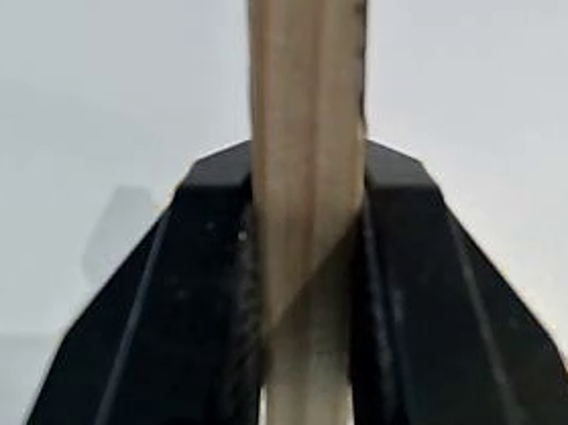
So is the crossbar at (x=308, y=45) further from the camera than 25 mm, would you say? Yes or no? Yes.
Find the depth of pixel (x=261, y=43). Reply in plain English. Maybe 63 mm.
Depth estimate for pixel (x=15, y=21), please. Reply in plain English. It's about 186 mm away.
How far are pixel (x=328, y=330) and the crossbar at (x=308, y=45) from each other? Reply in plain English. About 37 mm, straight-line.
Looking at this photo, what's the depth of pixel (x=306, y=86)? Reply in plain English. Pixel (x=306, y=86) sits about 64 mm away.
Need depth of pixel (x=72, y=232) from the camera. Reply in plain English. Depth: 166 mm.
